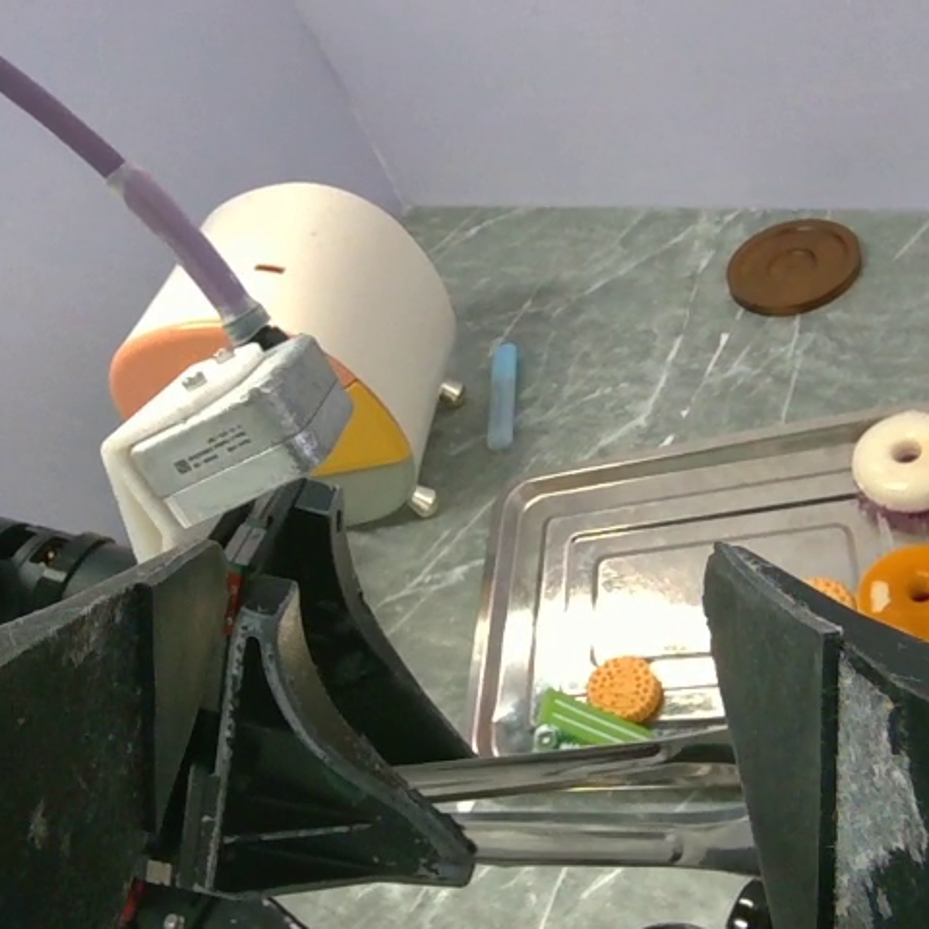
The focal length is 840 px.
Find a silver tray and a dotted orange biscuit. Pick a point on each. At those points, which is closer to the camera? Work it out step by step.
Silver tray: at (608, 531), depth ≈ 63.6 cm
Dotted orange biscuit: at (626, 688), depth ≈ 53.9 cm
Comparison: 53.9 < 63.6
Answer: dotted orange biscuit
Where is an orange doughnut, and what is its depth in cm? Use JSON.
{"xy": [922, 591], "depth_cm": 48.5}
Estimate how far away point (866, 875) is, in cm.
8.5
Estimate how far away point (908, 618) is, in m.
0.472
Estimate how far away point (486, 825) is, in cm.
26.1
